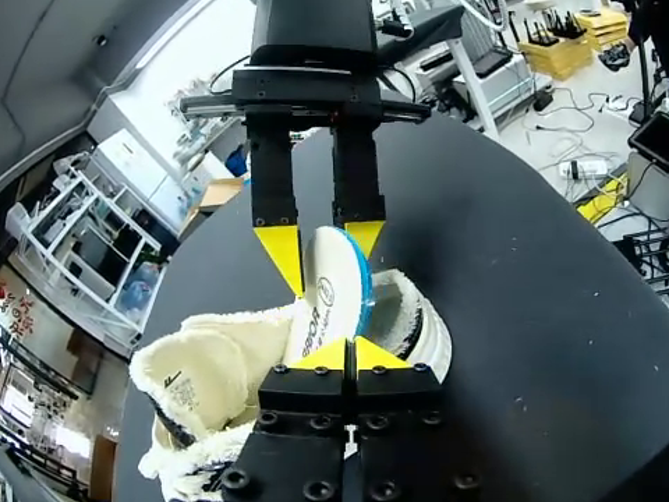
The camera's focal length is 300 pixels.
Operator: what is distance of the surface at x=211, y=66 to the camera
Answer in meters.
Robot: ~3.68 m
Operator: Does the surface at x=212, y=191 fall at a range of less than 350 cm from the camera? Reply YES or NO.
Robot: YES
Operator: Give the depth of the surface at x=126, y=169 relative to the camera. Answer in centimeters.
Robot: ~319 cm
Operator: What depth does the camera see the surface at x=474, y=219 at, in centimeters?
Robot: ~21 cm
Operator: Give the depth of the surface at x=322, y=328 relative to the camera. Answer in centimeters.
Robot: ~13 cm
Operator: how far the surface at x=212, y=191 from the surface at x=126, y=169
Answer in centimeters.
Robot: ~294 cm
